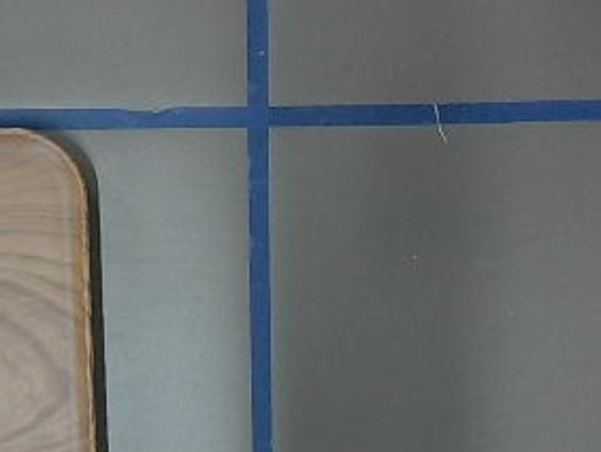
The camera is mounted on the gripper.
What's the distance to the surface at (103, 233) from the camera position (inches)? I'd estimate 18.8 inches.
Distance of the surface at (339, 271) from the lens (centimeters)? Close to 48.5 centimeters.
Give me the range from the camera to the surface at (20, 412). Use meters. Depth: 0.480 meters.
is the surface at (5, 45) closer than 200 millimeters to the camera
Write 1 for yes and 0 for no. 0
